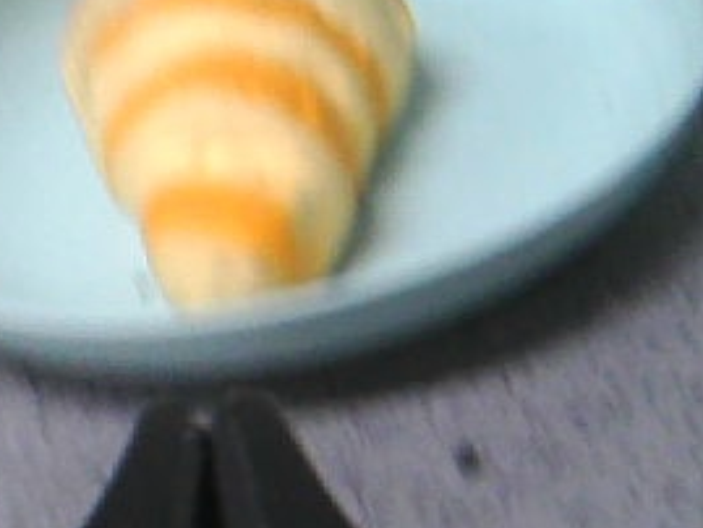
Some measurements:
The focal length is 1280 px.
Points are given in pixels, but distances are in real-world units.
[request] How far do you reckon the point at (578, 487) is from the point at (343, 267)? Tell me briefly.
[reply] approx 7.1 cm
[request] depth of the point at (301, 194)
Tell me briefly.
[reply] 24.4 cm from the camera.
[request] What is the distance between the camera and the point at (597, 385)? Tell me briefly.
[reply] It's roughly 22.6 cm from the lens.
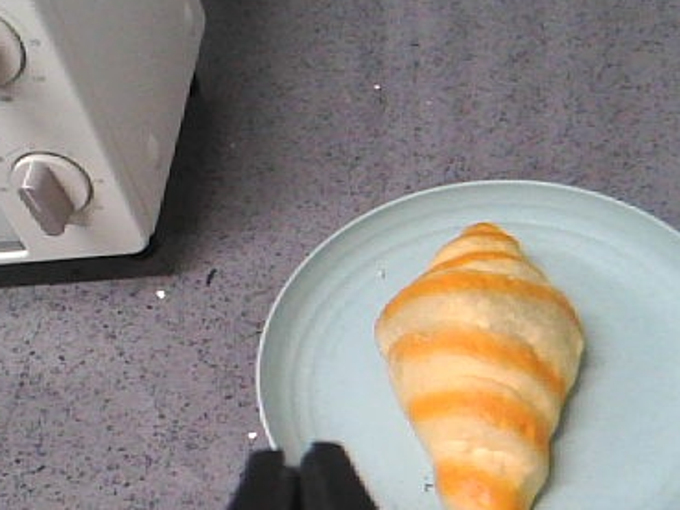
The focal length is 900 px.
[request] How far do you reckon the point at (415, 332) is from the point at (572, 8)? Tell me briefly.
[reply] approx 30.4 cm
[request] depth of the point at (277, 275)
Tell me briefly.
[reply] 46.1 cm from the camera.
[request] What is the distance between the camera and the point at (572, 8)? Tell me briefly.
[reply] It's roughly 57.8 cm from the lens.
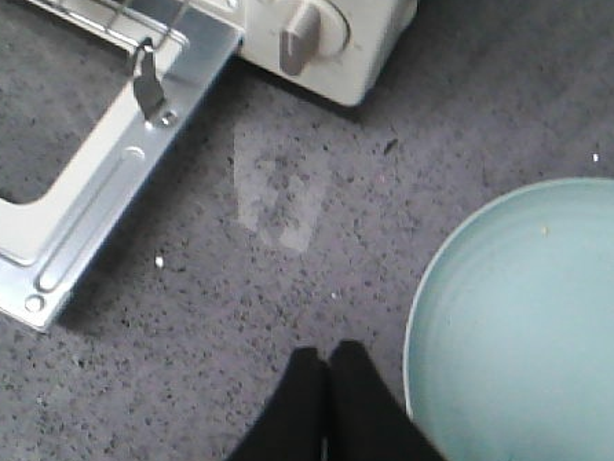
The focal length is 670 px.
[request] How far do you reckon the point at (136, 138) is from the point at (501, 223)? Tell me briefly.
[reply] approx 17.8 cm
[request] depth of the point at (299, 54)
Tell me briefly.
[reply] 28.2 cm from the camera.
[request] What is the distance between the camera and the point at (236, 79)? Tell me briefly.
[reply] It's roughly 36.5 cm from the lens.
